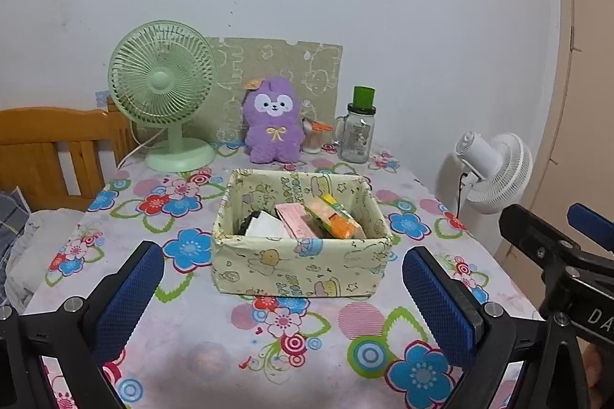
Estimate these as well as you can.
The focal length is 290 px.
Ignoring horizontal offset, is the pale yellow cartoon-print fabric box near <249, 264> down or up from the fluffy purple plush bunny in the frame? Down
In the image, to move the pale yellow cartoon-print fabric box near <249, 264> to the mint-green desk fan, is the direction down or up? Up
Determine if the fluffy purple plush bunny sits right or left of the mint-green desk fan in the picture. Right
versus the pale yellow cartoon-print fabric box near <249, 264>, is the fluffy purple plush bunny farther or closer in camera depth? Farther
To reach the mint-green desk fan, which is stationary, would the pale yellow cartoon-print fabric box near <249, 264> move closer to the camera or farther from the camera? Farther
